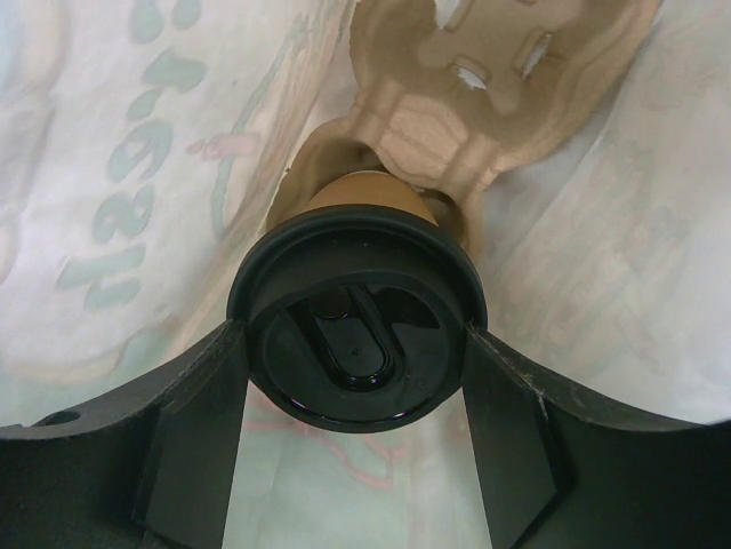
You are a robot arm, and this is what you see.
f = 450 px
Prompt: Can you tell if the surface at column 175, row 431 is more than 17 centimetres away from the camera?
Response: No

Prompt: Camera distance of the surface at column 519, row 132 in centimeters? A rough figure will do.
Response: 20 centimetres

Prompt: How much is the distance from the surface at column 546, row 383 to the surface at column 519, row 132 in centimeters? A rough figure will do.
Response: 14 centimetres

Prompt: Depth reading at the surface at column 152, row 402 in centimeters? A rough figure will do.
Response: 8 centimetres

